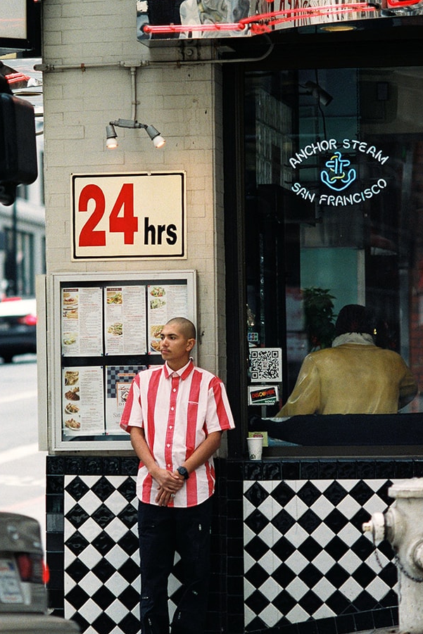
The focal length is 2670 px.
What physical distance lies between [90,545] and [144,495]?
110 cm

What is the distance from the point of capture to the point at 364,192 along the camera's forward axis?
18.4m

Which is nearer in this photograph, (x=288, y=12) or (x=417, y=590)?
(x=417, y=590)

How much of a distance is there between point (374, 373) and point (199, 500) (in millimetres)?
2155

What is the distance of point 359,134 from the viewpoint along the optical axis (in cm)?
1842

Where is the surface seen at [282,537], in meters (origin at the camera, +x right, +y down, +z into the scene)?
(0.47, 1.47, 17.78)

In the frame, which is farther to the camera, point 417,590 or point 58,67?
point 58,67

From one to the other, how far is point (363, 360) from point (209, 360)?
47.4 inches

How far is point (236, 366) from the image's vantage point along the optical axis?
18347 mm

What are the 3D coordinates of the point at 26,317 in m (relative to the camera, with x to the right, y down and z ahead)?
(-4.53, 0.02, 65.47)

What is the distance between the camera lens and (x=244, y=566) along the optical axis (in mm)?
17824

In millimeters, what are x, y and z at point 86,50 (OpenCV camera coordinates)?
(-852, -1823, 18266)

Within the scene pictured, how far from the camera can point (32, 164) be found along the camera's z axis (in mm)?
13873

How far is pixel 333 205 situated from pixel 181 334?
2014 mm

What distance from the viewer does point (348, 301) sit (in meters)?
18.5

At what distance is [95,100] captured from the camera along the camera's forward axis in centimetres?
1824

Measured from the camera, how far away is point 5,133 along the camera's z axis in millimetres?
13582

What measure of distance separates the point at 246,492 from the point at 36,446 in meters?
24.7

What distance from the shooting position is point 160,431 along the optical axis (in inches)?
665

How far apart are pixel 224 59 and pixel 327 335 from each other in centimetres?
204
